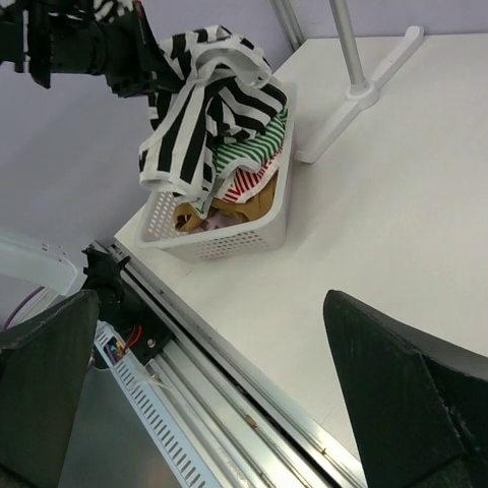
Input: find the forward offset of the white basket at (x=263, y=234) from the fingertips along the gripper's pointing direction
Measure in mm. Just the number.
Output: 310
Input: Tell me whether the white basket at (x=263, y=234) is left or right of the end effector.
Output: right
